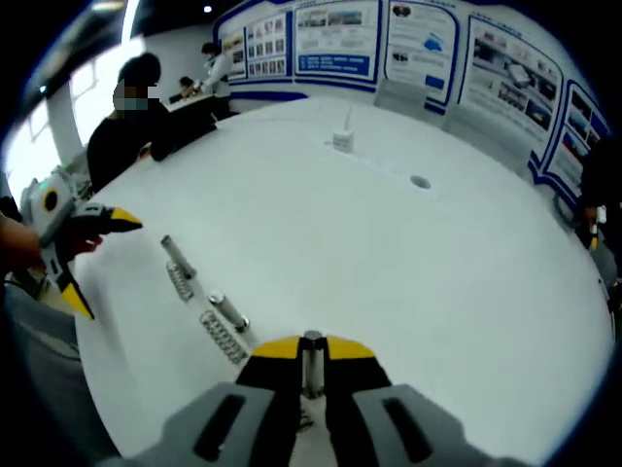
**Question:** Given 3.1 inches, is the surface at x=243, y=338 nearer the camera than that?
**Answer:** No.

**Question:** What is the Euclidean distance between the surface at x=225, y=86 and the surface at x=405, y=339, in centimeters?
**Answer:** 273.2 centimeters.

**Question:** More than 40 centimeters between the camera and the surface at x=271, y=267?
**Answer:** No.

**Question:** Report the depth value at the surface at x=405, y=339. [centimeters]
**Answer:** 15.4 centimeters.

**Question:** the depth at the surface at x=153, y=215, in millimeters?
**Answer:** 261 millimeters.

